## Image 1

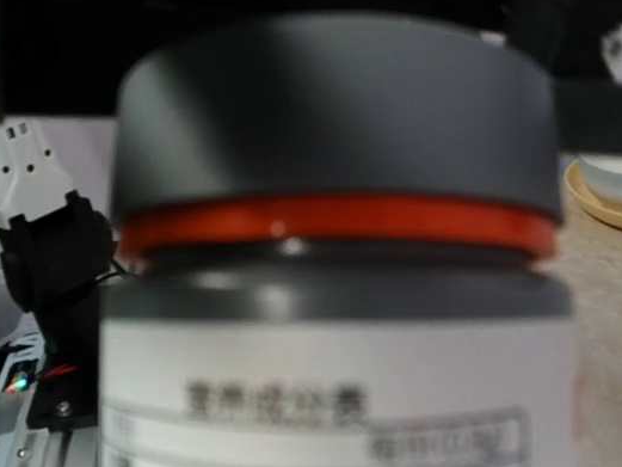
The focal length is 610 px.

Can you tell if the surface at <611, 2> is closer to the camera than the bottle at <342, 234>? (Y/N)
N
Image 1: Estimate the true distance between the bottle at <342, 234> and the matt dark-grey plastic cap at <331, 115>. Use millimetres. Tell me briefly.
Looks like 11 mm.
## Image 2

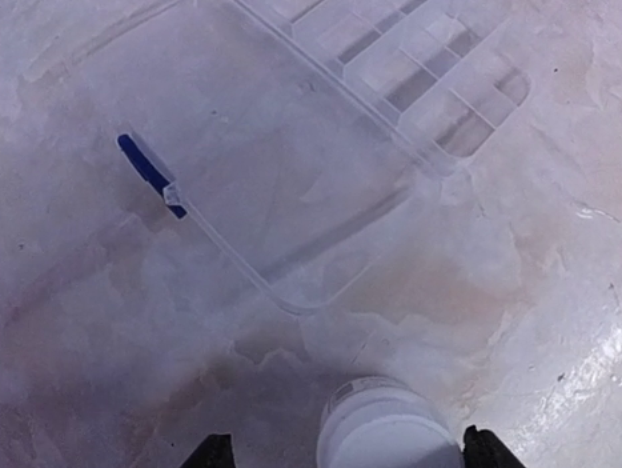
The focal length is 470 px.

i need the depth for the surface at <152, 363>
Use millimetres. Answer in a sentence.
That's 148 mm.
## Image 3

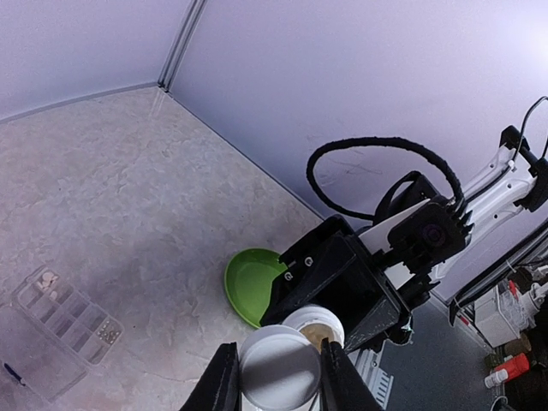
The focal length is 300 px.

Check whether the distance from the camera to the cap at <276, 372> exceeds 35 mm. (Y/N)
Y
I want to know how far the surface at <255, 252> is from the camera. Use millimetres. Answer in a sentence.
It's about 490 mm away.
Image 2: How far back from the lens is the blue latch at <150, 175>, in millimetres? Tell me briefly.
Roughly 161 mm from the viewpoint.
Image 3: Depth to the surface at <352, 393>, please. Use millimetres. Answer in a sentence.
That's 62 mm.
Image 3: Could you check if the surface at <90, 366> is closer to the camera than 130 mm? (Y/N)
N
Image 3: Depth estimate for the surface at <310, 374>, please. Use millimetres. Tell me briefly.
Roughly 86 mm from the viewpoint.
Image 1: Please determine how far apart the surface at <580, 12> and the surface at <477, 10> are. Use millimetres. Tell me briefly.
28 mm
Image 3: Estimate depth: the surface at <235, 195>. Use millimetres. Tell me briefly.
591 mm or so.
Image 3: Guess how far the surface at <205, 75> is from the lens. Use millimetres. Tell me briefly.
757 mm.
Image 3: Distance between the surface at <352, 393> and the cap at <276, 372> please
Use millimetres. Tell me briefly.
Roughly 30 mm in a straight line.
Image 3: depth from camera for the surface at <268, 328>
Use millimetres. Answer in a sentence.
It's about 96 mm away.
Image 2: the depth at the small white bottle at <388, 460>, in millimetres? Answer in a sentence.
The depth is 82 mm.
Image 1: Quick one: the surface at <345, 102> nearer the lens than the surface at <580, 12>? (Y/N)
Y
